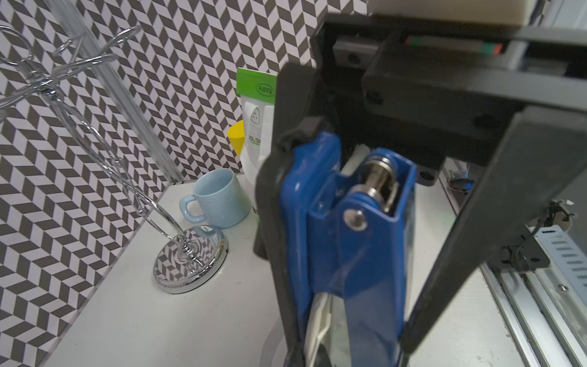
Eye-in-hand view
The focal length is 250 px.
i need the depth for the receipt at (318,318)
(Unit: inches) 3.5 in.
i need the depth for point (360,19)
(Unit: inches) 4.1 in.
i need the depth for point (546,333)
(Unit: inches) 10.4 in.
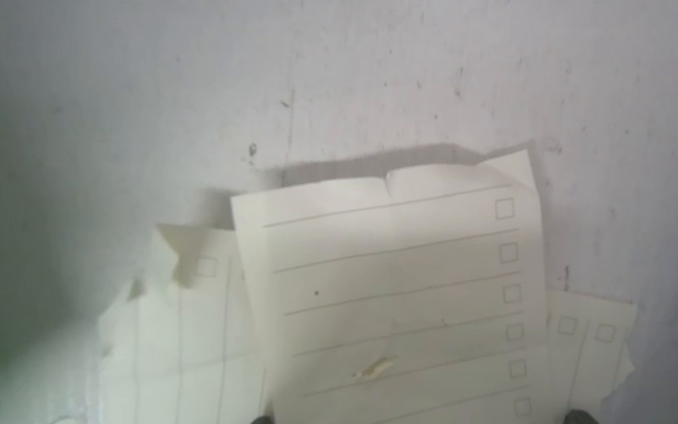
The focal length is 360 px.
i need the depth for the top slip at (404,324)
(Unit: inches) 3.5 in.
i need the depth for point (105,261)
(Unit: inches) 4.1 in.
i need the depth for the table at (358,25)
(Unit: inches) 3.6 in.
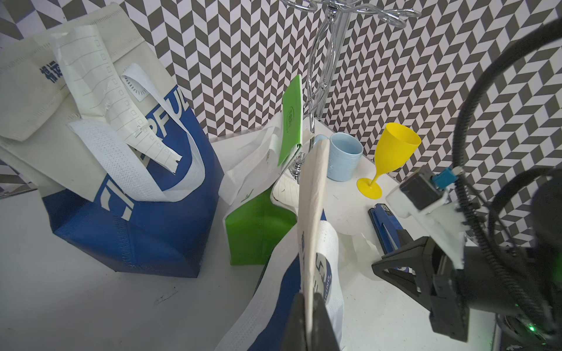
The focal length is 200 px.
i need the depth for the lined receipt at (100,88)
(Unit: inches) 6.9 in.
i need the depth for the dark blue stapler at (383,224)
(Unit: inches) 18.0 in.
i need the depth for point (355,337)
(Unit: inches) 12.2 in.
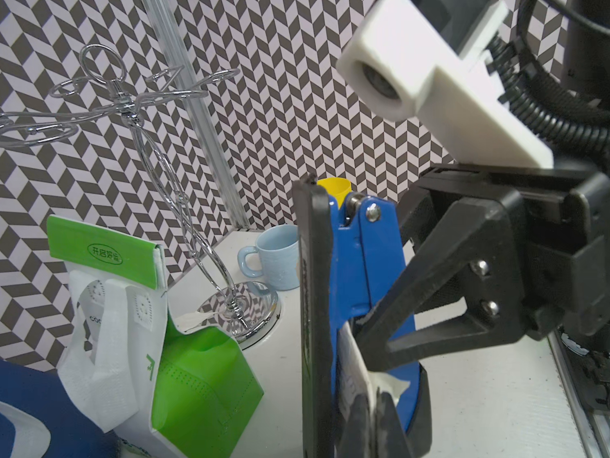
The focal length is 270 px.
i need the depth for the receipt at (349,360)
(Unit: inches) 3.9 in.
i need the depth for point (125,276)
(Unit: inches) 9.5 in.
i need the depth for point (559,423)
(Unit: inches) 9.6 in.
